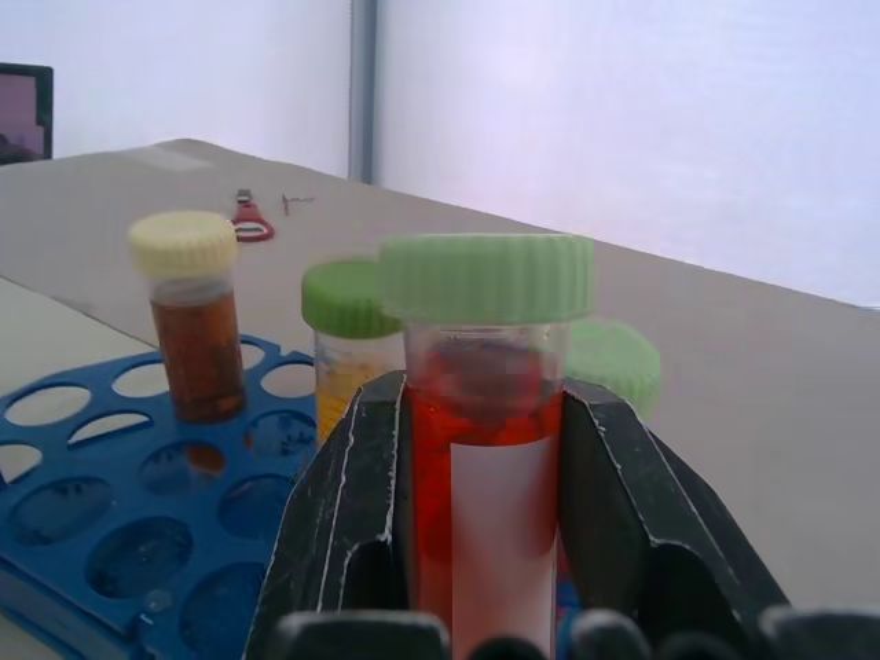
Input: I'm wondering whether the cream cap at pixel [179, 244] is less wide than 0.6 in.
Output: No.
